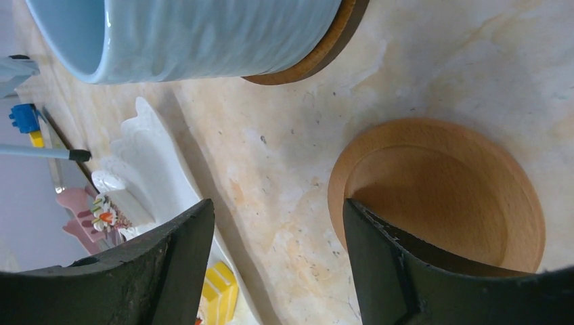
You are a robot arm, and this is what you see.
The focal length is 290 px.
Tell me which way, left or right, the TCP should go for the blue mug seen at (189, 34). left
Looking at this frame, should the TCP go left to align with the empty coaster seen at (439, 196)? no
